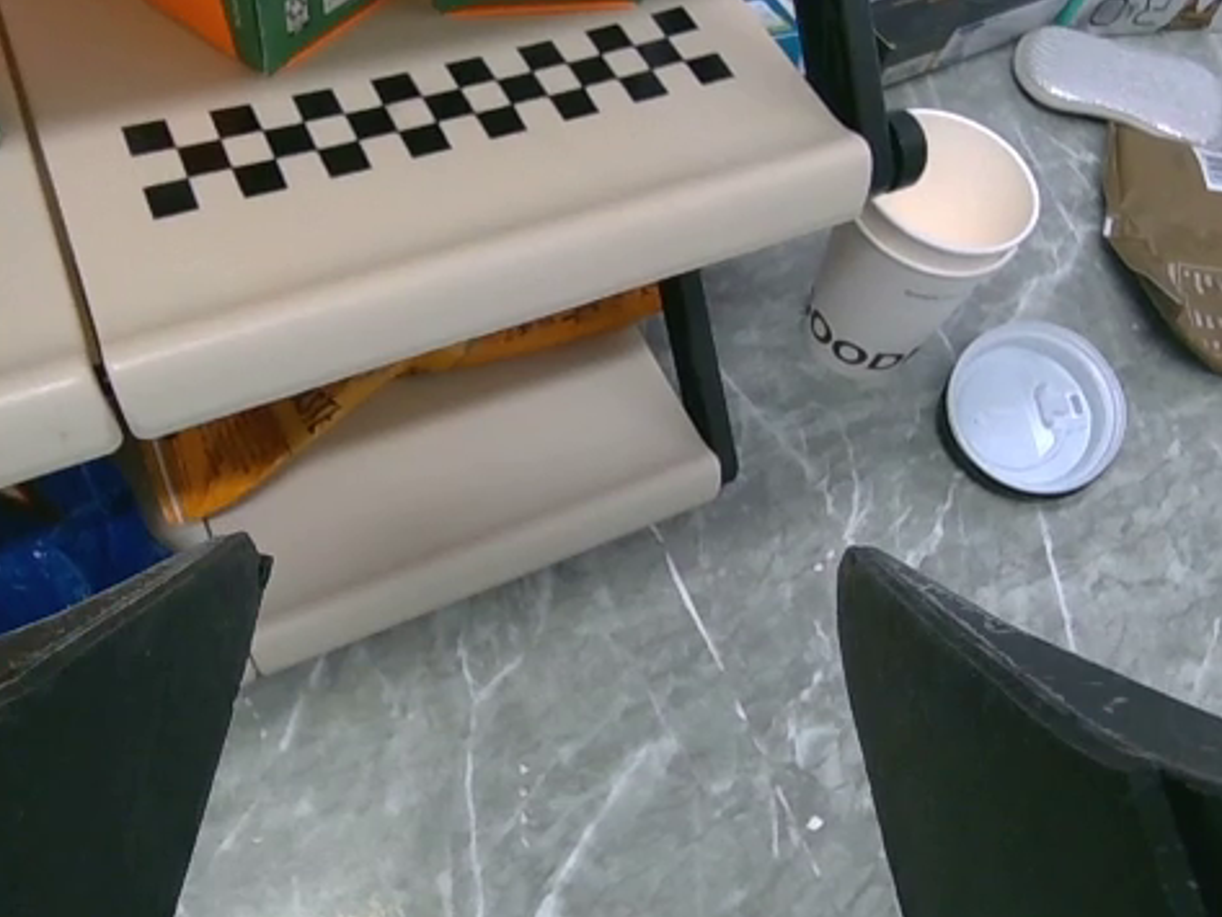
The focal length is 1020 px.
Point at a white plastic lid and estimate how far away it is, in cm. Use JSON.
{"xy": [1037, 401], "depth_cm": 53.5}
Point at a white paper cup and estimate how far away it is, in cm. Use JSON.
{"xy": [900, 269], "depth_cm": 46.4}
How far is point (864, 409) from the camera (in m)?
0.550
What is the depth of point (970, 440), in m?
0.525
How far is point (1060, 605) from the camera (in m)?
0.504
